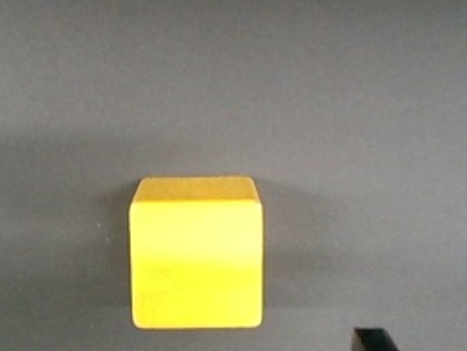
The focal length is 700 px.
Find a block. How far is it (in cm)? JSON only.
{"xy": [194, 226], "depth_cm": 25.7}
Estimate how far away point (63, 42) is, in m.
0.304
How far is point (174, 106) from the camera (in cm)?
30.6
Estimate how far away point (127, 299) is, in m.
0.316
